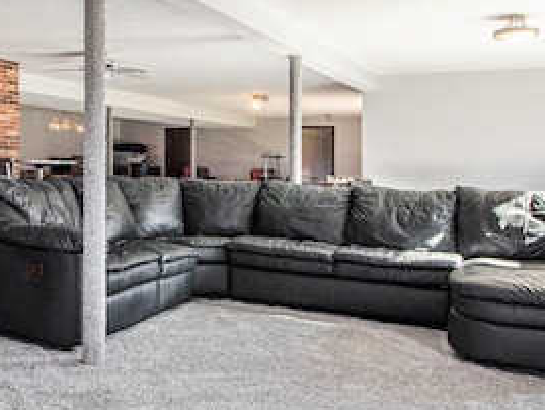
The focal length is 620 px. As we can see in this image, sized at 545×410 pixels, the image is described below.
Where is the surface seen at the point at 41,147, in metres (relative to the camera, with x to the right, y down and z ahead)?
(-5.20, -1.30, 13.28)

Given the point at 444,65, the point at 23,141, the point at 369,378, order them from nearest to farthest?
the point at 369,378 < the point at 444,65 < the point at 23,141

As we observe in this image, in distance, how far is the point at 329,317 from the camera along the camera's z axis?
4.52m

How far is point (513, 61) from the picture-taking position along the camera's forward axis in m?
8.41

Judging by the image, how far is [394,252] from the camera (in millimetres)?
4659

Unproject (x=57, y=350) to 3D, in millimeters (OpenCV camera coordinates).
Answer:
(-1259, 846, 3496)

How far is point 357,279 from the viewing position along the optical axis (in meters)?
4.53

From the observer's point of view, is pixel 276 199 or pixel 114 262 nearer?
pixel 114 262

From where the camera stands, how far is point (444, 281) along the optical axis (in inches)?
171

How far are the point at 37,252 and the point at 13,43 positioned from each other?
396 centimetres

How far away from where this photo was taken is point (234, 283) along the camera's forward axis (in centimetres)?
493

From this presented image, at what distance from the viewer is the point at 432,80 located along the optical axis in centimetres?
945

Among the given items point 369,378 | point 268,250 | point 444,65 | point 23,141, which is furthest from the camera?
point 23,141

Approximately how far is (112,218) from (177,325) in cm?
110

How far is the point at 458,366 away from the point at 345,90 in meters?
7.61

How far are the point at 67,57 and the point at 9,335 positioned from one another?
182 inches

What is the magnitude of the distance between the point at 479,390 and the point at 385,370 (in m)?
0.45

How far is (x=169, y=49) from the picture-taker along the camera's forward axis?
22.7 ft

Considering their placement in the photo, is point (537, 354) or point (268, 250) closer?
point (537, 354)

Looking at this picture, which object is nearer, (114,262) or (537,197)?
(114,262)

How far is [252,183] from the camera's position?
5.75 meters

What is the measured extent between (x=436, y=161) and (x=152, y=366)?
7.05 meters

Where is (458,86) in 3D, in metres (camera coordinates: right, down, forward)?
(2.56, -1.69, 9.31)
